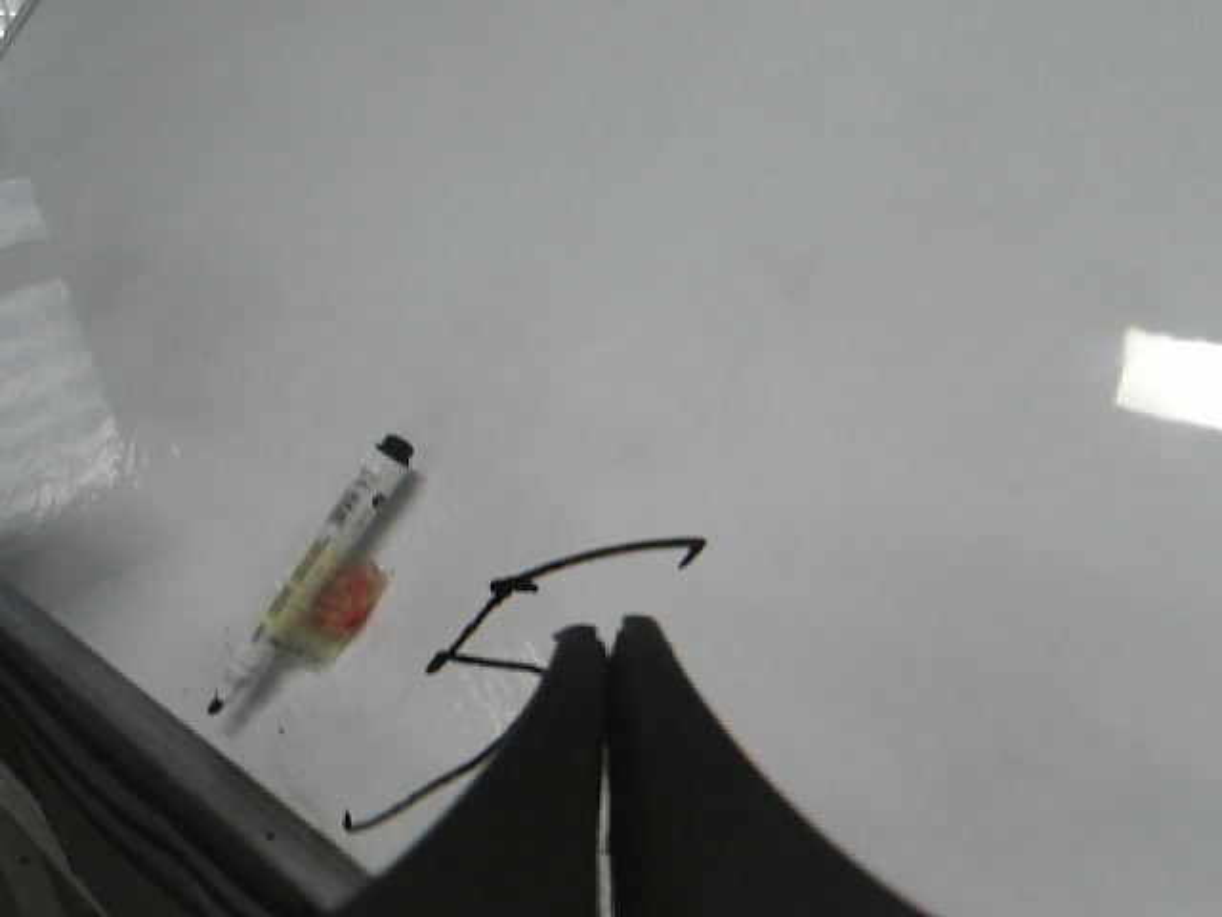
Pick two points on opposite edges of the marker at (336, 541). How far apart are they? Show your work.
Physical span ≈ 12.4 cm
Endpoints: (225, 706), (404, 442)
Span in the image = √((404 - 225)² + (706 - 442)²) = 319 px
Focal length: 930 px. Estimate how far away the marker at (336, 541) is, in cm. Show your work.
Distance from the camera = focal length × physical span / span in the image = 930 × 12.4 / 319 = 36.2 cm
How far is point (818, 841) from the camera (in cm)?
7.0
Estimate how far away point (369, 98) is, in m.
0.491
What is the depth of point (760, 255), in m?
0.344
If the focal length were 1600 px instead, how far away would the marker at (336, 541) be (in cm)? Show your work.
Distance from the camera = focal length × physical span / span in the image = 1600 × 12.4 / 319 = 62.2 cm
